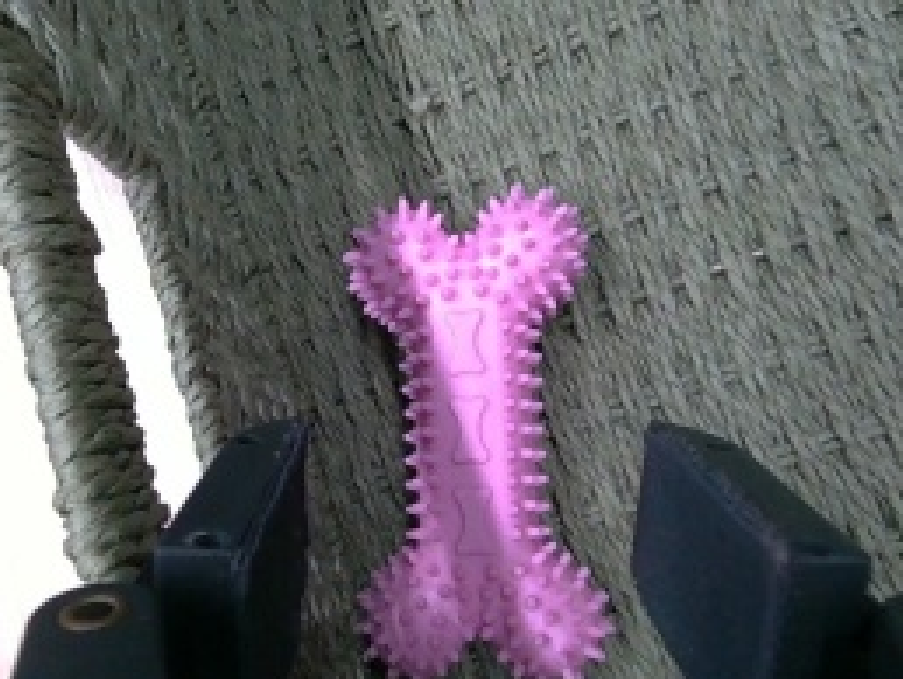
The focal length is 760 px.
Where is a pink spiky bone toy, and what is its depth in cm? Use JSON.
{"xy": [463, 292], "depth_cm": 17.9}
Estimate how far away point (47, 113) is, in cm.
11.4
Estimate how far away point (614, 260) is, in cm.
20.1
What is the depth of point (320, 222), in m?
0.217
